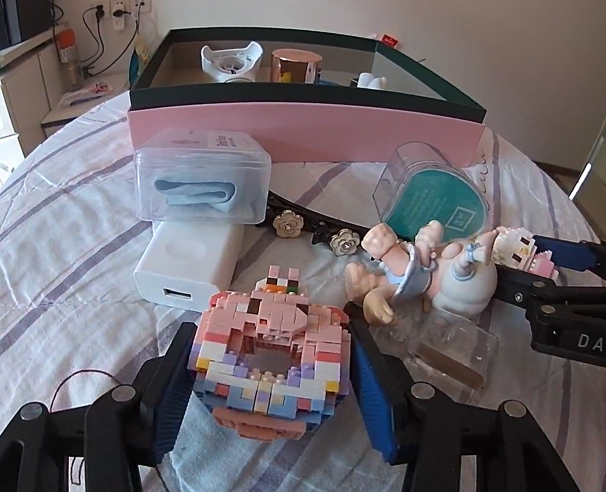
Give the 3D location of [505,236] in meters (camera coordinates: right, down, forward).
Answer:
(0.122, -0.006, 0.170)

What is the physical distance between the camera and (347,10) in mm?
1127

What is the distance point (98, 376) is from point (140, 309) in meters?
0.036

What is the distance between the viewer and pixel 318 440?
0.104 meters

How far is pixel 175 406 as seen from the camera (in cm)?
7.9

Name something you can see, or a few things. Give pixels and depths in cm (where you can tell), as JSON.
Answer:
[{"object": "quilted round table", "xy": [37, 277], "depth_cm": 12.6}, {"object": "small clear case", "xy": [453, 352]}, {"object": "white charger", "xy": [191, 267], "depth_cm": 12.8}, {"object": "black hair clip", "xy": [314, 230], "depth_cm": 17.7}]

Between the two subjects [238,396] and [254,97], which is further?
[254,97]

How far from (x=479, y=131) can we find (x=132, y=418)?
30.2 cm

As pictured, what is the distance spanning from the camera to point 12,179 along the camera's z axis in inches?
6.97

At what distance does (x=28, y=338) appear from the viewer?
4.12 inches

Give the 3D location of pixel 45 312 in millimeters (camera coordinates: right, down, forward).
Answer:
(-118, 32, 116)

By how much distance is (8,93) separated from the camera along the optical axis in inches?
22.43

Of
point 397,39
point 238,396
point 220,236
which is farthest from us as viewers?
point 397,39

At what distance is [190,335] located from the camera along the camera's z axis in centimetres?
9.9

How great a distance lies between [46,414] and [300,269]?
12.7 centimetres

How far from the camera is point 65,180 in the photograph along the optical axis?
18.0cm

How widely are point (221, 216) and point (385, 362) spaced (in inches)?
3.75
